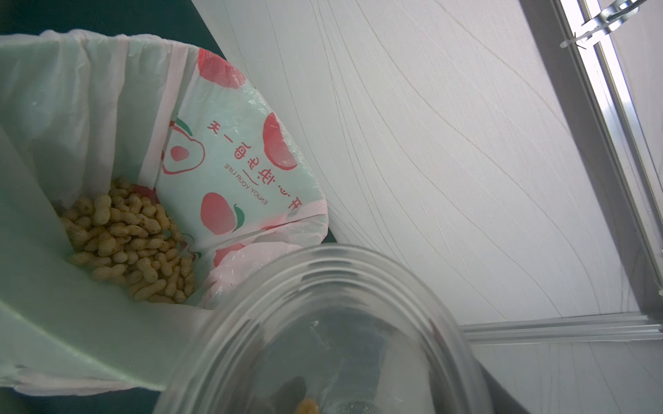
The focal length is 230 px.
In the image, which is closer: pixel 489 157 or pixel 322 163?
pixel 489 157

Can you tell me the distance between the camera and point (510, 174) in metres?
0.43

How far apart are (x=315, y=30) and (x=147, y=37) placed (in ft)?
1.32

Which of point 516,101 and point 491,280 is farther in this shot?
point 491,280

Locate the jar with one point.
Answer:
(323, 340)

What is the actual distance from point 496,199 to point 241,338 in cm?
52.5

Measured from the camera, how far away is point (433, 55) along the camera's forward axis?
418 millimetres

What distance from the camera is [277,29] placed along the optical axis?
53.4 centimetres

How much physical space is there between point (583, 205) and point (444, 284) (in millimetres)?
317

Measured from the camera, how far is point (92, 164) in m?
0.21

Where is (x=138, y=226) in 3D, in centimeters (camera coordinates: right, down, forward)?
(-23.0, 2.7, 26.6)

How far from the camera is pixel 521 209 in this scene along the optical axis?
450mm

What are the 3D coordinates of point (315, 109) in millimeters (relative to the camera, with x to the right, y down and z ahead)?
(-58, -211, 572)

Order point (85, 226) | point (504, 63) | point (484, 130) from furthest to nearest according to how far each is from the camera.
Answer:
1. point (484, 130)
2. point (504, 63)
3. point (85, 226)

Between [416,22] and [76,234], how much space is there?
1.782ft

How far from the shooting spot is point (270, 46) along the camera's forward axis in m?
0.56

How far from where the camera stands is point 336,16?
1.532ft

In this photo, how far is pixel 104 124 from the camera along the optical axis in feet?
0.62
